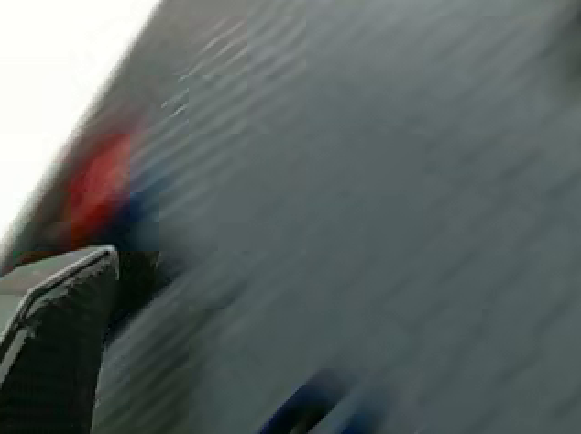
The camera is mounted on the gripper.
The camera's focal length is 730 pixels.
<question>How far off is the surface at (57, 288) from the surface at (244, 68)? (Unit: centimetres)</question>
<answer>40.1 centimeters</answer>
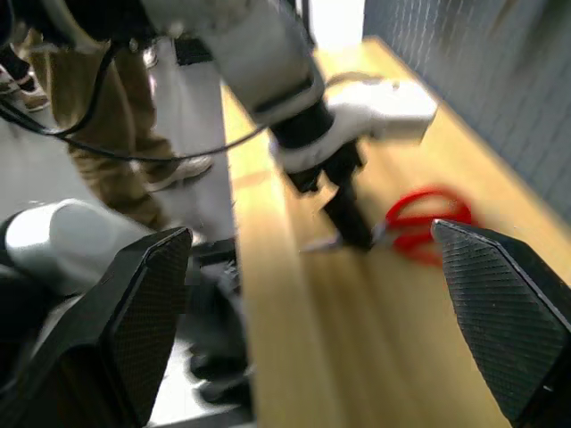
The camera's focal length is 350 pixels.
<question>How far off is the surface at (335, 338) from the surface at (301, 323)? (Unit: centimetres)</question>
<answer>2.7 centimeters</answer>
